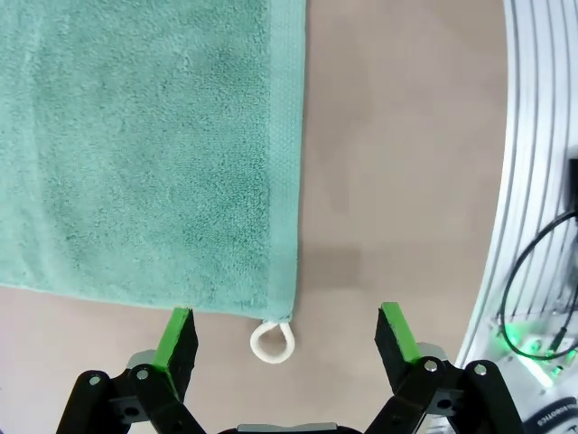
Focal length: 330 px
Say which is nearer to the lens: point (298, 226) or point (51, 353).
(A) point (298, 226)
(B) point (51, 353)
Answer: A
Say which is nearer to the lens: point (264, 400) or point (350, 274).
(A) point (264, 400)
(B) point (350, 274)
Answer: B
Say which is nearer to the lens: point (334, 102) or point (366, 278).
(A) point (366, 278)
(B) point (334, 102)
Answer: B
How far away from the viewer does the mint green terry towel at pixel (136, 146) sit?
(A) 6 inches
(B) 14 inches
(C) 3 inches
(D) 1 inch
Answer: A
distance camera point (125, 184)
(A) 7 inches
(B) 12 inches
Answer: A
How far are point (125, 184) and the mint green terry towel at pixel (136, 146) from each other? Round it.
Answer: 1 inch.
